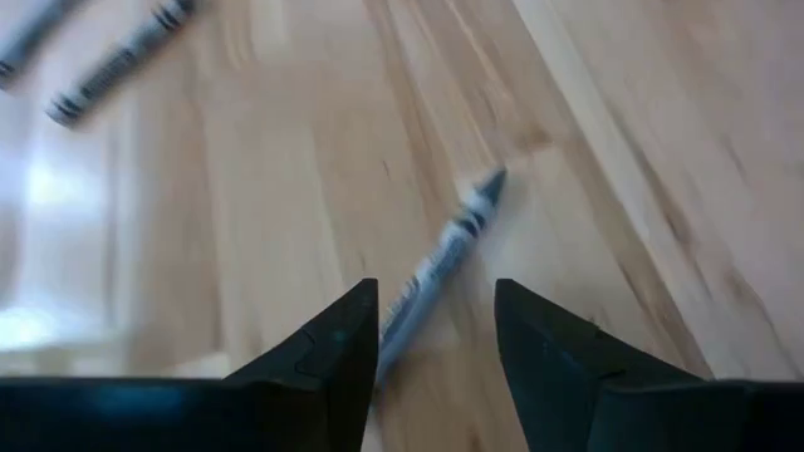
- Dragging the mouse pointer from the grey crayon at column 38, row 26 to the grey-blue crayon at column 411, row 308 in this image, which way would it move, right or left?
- right
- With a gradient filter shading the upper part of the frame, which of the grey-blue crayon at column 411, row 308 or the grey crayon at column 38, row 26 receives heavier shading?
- the grey crayon
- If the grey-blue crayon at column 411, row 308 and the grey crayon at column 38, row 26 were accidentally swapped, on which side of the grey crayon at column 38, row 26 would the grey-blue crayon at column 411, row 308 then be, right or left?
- left
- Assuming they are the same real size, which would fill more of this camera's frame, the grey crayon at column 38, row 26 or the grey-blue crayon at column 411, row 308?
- the grey-blue crayon
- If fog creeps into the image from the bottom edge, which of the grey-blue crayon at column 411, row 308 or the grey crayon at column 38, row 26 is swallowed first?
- the grey-blue crayon
